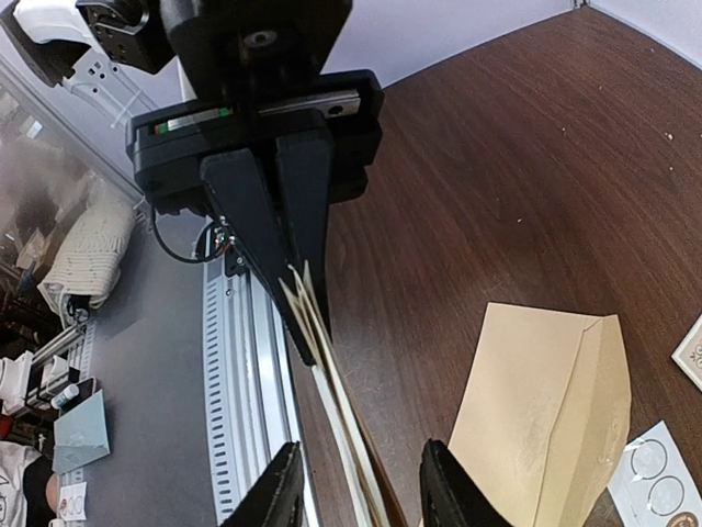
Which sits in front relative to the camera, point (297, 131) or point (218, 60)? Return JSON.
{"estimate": "point (218, 60)"}
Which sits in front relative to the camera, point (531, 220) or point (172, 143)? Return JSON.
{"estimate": "point (172, 143)"}
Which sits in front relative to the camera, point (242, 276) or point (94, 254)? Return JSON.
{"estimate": "point (242, 276)"}
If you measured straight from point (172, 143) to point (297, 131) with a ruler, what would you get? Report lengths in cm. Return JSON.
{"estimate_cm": 4.4}
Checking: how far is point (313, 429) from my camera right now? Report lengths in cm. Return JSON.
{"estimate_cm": 34.2}
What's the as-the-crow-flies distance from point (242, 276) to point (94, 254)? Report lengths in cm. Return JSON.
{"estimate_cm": 39.0}
